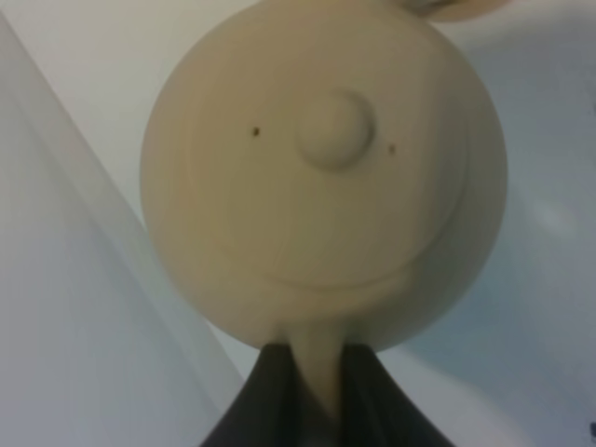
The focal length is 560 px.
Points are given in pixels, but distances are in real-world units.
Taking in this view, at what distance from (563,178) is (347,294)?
71 mm

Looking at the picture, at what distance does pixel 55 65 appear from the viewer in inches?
10.01

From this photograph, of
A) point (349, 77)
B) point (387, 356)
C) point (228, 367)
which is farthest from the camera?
point (228, 367)

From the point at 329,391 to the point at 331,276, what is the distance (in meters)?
0.021

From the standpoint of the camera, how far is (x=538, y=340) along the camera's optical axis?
6.38 inches

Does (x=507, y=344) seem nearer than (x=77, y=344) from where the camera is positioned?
Yes

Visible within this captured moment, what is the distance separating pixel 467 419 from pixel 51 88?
222mm

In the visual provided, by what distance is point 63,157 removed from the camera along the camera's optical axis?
267 millimetres

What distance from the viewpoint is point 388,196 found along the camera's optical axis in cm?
10.3

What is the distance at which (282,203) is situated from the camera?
10.2cm

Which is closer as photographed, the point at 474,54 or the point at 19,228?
the point at 474,54

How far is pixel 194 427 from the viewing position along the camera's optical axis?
295 mm

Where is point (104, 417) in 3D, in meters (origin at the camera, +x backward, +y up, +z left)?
(-0.283, -0.098, 0.095)

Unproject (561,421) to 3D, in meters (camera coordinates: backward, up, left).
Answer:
(-0.168, -0.059, -0.077)

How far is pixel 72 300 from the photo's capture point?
0.899 ft

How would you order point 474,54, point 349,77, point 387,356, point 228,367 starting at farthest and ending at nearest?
point 228,367 → point 387,356 → point 474,54 → point 349,77

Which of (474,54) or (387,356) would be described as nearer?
(474,54)

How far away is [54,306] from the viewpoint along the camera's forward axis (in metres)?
0.271

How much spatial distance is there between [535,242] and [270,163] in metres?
0.084

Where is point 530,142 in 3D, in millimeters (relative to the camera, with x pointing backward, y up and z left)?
(-141, 19, -58)

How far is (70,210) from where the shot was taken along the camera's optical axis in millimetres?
271

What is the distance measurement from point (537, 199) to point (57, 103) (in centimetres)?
21.3

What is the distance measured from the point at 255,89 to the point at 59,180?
19.5 cm
